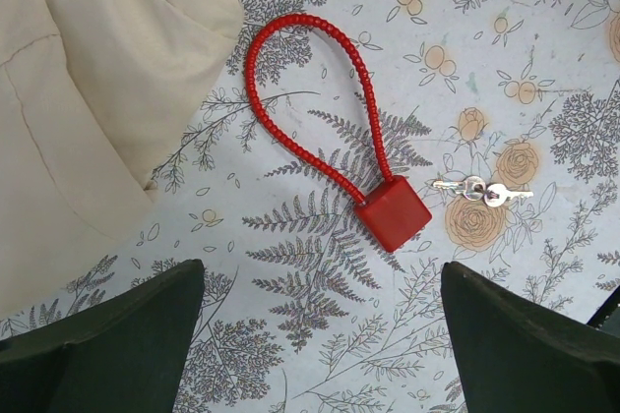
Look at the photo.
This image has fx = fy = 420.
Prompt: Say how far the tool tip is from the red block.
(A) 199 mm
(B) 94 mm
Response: B

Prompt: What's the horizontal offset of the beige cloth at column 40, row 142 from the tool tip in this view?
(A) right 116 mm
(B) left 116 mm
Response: B

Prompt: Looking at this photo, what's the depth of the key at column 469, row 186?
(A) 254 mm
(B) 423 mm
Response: A

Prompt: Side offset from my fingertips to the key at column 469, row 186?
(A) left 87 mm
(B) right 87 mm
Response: B

